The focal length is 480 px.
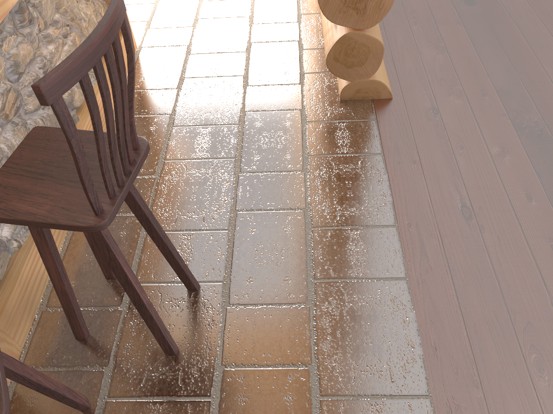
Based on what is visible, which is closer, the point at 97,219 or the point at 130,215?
the point at 97,219

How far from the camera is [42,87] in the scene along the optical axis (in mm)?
939

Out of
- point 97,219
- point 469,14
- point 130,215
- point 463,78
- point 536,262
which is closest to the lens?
point 97,219

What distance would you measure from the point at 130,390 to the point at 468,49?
2.99 meters

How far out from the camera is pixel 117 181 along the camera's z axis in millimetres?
1375

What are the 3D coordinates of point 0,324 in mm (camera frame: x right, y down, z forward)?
(-1072, 458, 1858)

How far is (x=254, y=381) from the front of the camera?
1.86 meters

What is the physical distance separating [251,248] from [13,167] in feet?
3.64

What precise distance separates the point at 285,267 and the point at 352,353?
50 cm

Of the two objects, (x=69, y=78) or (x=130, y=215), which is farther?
(x=130, y=215)

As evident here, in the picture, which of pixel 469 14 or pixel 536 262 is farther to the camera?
pixel 469 14

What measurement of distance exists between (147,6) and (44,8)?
182 centimetres

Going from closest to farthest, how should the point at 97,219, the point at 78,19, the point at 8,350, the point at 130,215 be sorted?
the point at 97,219 → the point at 8,350 → the point at 130,215 → the point at 78,19

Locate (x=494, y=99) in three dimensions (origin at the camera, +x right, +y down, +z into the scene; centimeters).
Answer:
(134, -66, 293)

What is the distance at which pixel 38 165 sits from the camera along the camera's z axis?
147cm

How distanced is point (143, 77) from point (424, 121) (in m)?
1.89

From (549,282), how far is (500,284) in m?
0.21

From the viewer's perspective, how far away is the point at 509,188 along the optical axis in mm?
2449

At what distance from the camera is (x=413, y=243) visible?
2251 millimetres

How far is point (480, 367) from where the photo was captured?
6.07 feet

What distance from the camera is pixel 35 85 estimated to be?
3.06 ft

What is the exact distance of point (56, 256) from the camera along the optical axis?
162 centimetres

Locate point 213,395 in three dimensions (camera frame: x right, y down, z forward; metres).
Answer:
(-0.24, 0.72, 1.83)
